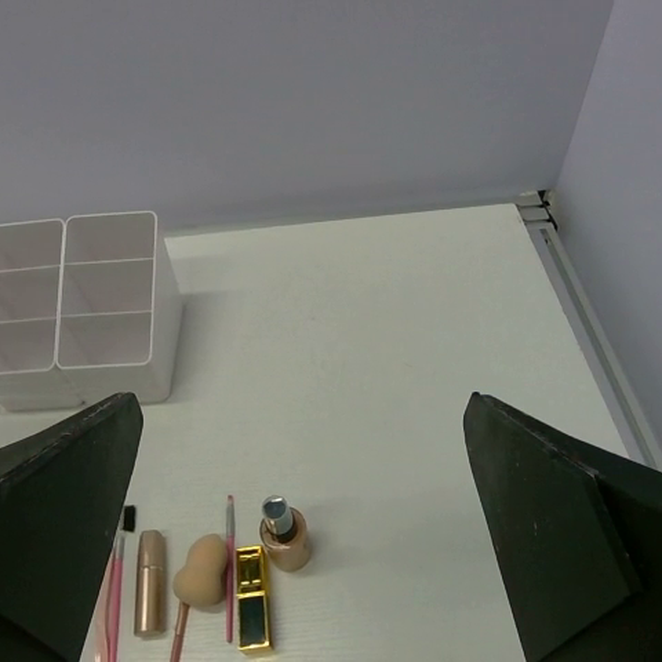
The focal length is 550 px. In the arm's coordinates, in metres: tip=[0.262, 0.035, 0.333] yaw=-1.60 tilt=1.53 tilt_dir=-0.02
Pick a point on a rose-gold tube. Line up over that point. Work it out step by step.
Rose-gold tube: pixel (152, 545)
Where the gripper would land: (345, 633)
Error right in the picture ≈ -0.159 m
Error up in the picture ≈ 0.064 m
Picture right, in the arm's axes = (cos(yaw), sin(yaw)) = (cos(-1.60), sin(-1.60)) = (-0.029, -1.000)
Picture up, in the arm's axes = (-sin(yaw), cos(yaw)) = (1.000, -0.029)
Move = error right * picture right + error up * picture up = -0.159 * (-0.029, -1.000) + 0.064 * (1.000, -0.029) = (0.069, 0.157) m
New position = tip + move = (0.262, 0.035) + (0.069, 0.157) = (0.331, 0.192) m
Length of the move = sqrt(0.069^2 + 0.157^2) = 0.171 m
Lined up before moving (within 0.02 m)? 0.171 >= 0.02, so no
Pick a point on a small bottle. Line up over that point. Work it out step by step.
Small bottle: pixel (283, 524)
Where the gripper would land: (345, 633)
Error right in the picture ≈ -0.039 m
Error up in the picture ≈ 0.057 m
Picture right, in the arm's axes = (cos(yaw), sin(yaw)) = (cos(-1.60), sin(-1.60)) = (-0.029, -1.000)
Picture up, in the arm's axes = (-sin(yaw), cos(yaw)) = (1.000, -0.029)
Move = error right * picture right + error up * picture up = -0.039 * (-0.029, -1.000) + 0.057 * (1.000, -0.029) = (0.058, 0.037) m
New position = tip + move = (0.262, 0.035) + (0.058, 0.037) = (0.320, 0.072) m
Length of the move = sqrt(0.058^2 + 0.037^2) = 0.069 m
Lined up before moving (within 0.02 m)? 0.069 >= 0.02, so no
